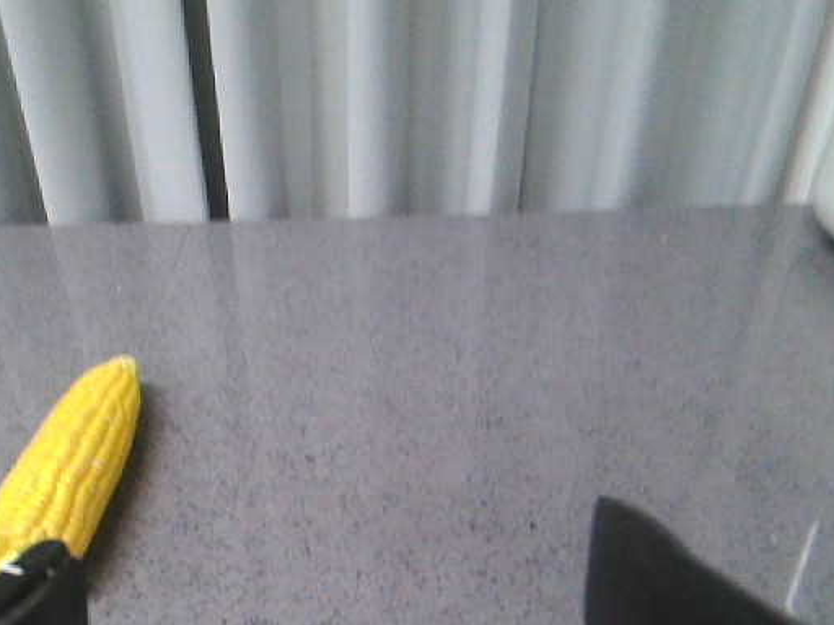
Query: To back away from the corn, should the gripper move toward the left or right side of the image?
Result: right
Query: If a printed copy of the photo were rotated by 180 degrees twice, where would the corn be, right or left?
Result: left
